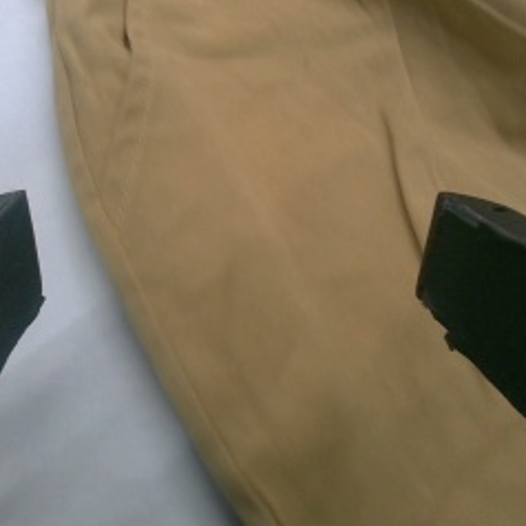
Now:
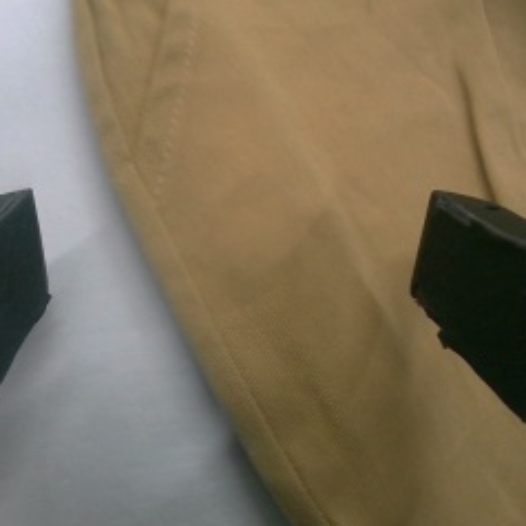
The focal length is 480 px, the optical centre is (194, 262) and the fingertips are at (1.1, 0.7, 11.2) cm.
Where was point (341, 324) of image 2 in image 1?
[269, 330]
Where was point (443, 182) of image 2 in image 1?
[368, 210]
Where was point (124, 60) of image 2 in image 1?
[93, 116]
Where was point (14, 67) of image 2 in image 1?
[8, 125]
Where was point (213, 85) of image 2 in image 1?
[166, 135]
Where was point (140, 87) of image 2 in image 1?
[105, 137]
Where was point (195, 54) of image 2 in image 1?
[152, 110]
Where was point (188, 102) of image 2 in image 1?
[145, 150]
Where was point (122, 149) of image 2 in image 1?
[91, 188]
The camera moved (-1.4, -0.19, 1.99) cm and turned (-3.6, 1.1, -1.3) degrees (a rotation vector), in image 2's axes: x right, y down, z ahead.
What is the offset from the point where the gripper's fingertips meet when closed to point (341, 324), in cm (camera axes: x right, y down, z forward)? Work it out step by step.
Same point in image 1: (269, 330)
Lens distortion: small
Corrected for the turn = (269, 330) rotated by (3.6, -1.1, 1.3) degrees = (258, 301)
Shift in x = 258 − 341 = -83 px
Pixels from centre = 258 − 194 = 64 px
Depth = (focal length × move right − pixels from centre × move ahead) ÷ shift = (480 × (-1.4) − 64 × 1.99) ÷ (-83) = (-672 − 127.36) ÷ (-83) = -799.36 ÷ (-83) = 9.6 cm
Right of the camera = (x − centre x) × depth ÷ focal length = (341 − 194) × 9.6 ÷ 480 = 2.9 cm
Down from the camera = (y − centre y) × depth ÷ focal length = (324 − 262) × 9.6 ÷ 480 = 1.2 cm
Offset = (right, down, depth) − fingertips = (2.9, 1.2, 9.6) − (1.1, 0.7, 11.2) = (1.8, 0.5, -1.6) cm
Between the fingers? yes
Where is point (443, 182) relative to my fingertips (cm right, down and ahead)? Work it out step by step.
Same point in image 1: (368, 210)
Lens distortion: small
Corrected for the turn = (368, 210) rotated by (3.6, -1.1, 1.3) degrees = (361, 184)
Shift in x = 361 − 443 = -82 px
Pixels from centre = 361 − 194 = 167 px
Depth = (focal length × move right − pixels from centre × move ahead) ÷ shift = (480 × (-1.4) − 167 × 1.99) ÷ (-82) = (-672 − 332.33) ÷ (-82) = -1004.33 ÷ (-82) = 12.2 cm
Right of the camera = (x − centre x) × depth ÷ focal length = (443 − 194) × 12.2 ÷ 480 = 6.3 cm
Down from the camera = (y − centre y) × depth ÷ focal length = (182 − 262) × 12.2 ÷ 480 = -2.0 cm
Offset = (right, down, depth) − fingertips = (6.3, -2.0, 12.2) − (1.1, 0.7, 11.2) = (5.2, -2.7, 1.0) cm
Between the fingers? no
